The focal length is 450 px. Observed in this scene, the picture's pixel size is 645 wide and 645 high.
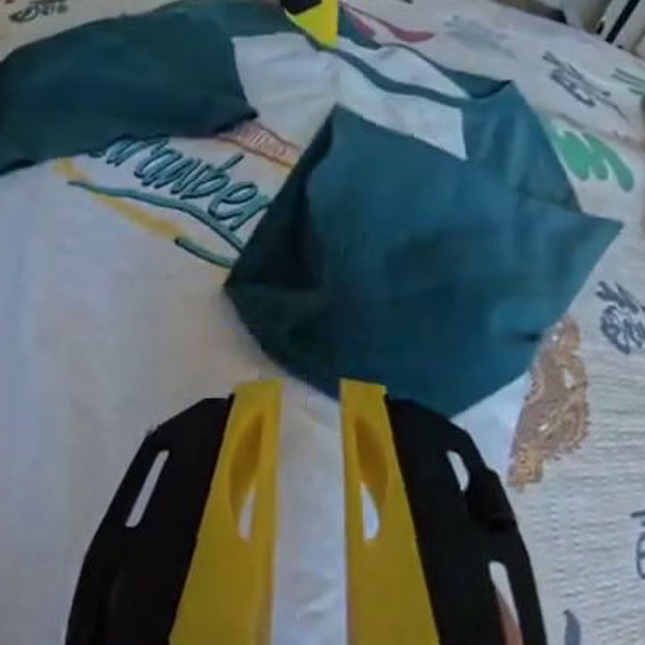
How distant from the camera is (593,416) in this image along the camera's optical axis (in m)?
0.248

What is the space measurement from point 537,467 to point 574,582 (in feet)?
0.226

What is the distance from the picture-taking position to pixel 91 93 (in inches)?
11.40

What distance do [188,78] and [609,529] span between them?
1.363 feet

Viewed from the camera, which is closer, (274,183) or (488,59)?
(274,183)

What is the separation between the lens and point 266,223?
0.261 meters

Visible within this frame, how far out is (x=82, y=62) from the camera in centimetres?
29.8

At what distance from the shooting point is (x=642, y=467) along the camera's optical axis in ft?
0.781

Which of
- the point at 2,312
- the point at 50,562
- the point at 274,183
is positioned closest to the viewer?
the point at 50,562

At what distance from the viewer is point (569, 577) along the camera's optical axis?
197 mm

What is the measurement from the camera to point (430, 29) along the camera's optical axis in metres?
0.450

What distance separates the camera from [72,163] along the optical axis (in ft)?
0.891

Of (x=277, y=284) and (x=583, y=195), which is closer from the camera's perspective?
(x=277, y=284)

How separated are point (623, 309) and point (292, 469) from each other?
27.3 cm

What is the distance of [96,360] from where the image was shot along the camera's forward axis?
21.1cm

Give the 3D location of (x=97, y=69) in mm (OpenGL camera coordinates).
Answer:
(-169, 202, -297)

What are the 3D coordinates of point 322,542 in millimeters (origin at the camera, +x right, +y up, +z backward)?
(0, -98, -185)

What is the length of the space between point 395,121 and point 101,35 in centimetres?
25.5

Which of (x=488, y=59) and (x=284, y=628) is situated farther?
(x=488, y=59)

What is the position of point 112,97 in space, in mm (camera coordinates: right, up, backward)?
(-150, 169, -291)

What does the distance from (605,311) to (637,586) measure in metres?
0.189

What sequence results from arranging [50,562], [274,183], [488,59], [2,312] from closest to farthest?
[50,562]
[2,312]
[274,183]
[488,59]

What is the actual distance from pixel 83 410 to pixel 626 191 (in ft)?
1.552
